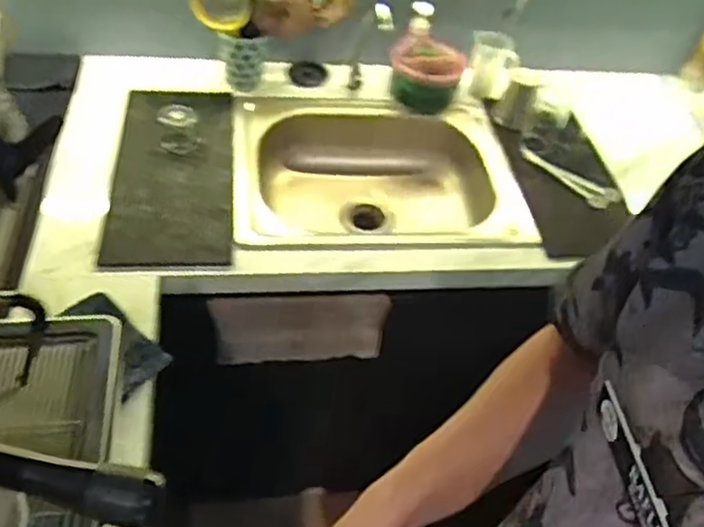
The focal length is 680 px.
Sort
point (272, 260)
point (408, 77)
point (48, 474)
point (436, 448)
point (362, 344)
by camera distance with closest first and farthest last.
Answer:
point (48, 474) < point (436, 448) < point (272, 260) < point (362, 344) < point (408, 77)

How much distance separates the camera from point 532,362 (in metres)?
0.505

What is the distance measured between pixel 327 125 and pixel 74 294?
22.84 inches

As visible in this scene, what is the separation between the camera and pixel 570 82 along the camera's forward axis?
4.283 feet

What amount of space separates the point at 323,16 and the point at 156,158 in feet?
1.366

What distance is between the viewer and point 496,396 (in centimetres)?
50.6

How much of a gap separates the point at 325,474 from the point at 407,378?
36.1 centimetres

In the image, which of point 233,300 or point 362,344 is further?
point 362,344

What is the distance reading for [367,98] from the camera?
131.6cm

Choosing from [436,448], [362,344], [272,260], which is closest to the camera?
[436,448]

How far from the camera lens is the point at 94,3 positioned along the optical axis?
1.251 metres

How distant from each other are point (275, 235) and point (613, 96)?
72.4 centimetres

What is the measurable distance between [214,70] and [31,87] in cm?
33.0

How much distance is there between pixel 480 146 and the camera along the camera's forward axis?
1389mm

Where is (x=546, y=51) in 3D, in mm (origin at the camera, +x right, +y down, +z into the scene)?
(368, -402, 1290)

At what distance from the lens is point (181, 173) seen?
1.140 meters

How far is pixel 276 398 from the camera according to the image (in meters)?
1.283

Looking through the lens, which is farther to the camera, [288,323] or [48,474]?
[288,323]

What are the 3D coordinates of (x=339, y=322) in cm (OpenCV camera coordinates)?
(-2.0, 9.6, 110.2)

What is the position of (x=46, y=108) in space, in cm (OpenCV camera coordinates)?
(-55.4, -28.1, 123.4)

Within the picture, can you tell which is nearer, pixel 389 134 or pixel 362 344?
pixel 362 344

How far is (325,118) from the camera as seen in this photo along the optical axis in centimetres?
130.6

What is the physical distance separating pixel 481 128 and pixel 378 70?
0.775ft
